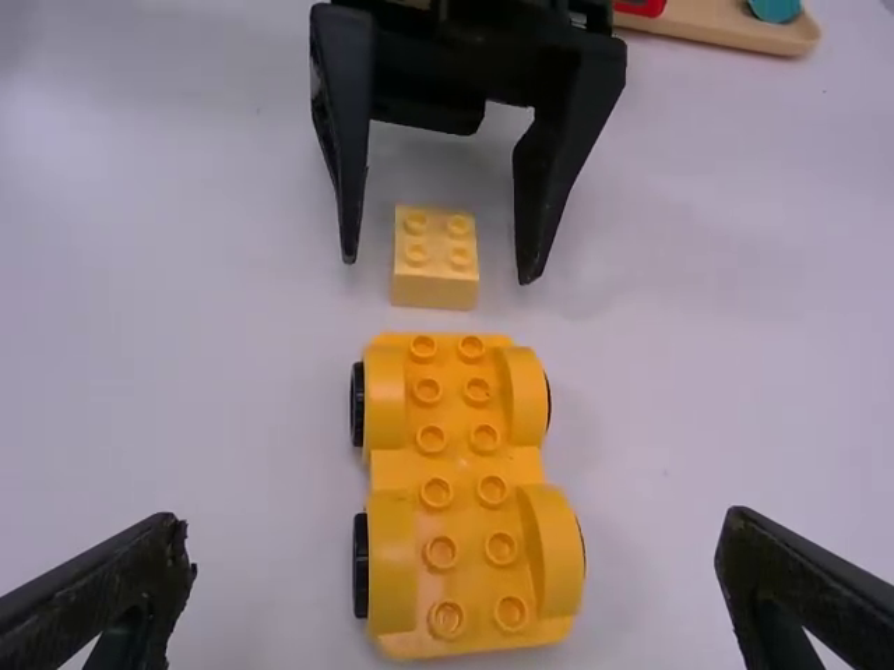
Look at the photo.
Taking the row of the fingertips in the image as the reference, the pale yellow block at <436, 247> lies above it.
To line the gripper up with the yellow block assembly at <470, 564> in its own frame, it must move 4.3 centimetres down.
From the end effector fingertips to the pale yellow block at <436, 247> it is 13.5 centimetres.
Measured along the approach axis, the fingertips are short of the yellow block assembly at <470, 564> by 3.4 centimetres.
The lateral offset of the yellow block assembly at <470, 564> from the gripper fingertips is 0.5 centimetres right.
